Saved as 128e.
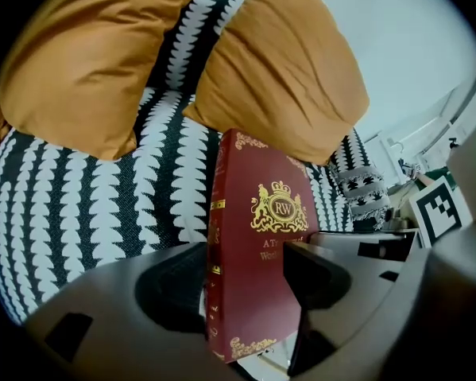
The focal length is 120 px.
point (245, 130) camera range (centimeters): 22
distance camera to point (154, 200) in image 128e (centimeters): 13
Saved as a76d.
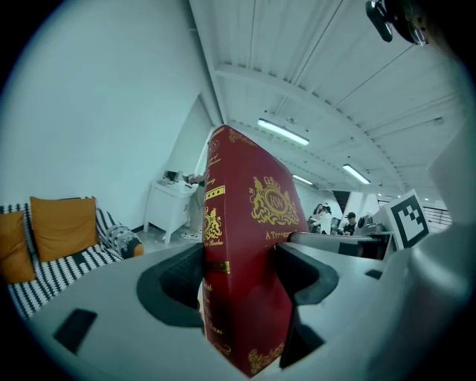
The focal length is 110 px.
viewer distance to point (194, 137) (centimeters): 238
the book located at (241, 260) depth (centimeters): 7
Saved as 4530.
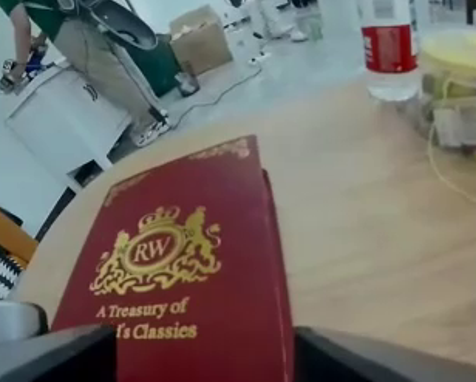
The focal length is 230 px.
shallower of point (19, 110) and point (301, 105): point (301, 105)
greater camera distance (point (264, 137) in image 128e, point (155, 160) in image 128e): point (264, 137) in image 128e
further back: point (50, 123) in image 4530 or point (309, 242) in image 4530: point (50, 123) in image 4530
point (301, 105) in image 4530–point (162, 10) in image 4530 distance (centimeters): 537
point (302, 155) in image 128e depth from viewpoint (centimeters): 31
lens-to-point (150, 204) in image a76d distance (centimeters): 138
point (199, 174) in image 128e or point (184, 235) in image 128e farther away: point (199, 174) in image 128e
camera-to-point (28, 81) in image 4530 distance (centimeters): 97
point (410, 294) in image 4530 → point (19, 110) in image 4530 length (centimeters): 179
